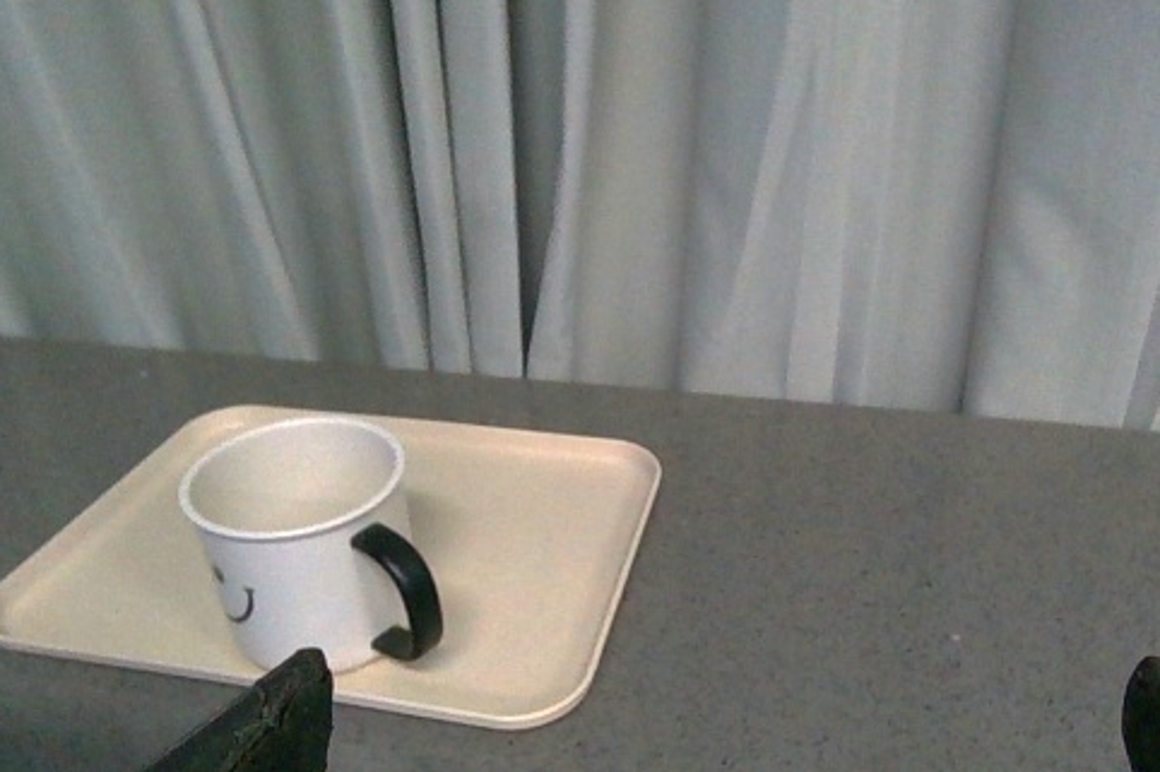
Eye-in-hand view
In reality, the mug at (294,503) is 8.4cm wide.
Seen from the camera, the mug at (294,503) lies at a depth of 45.3cm.
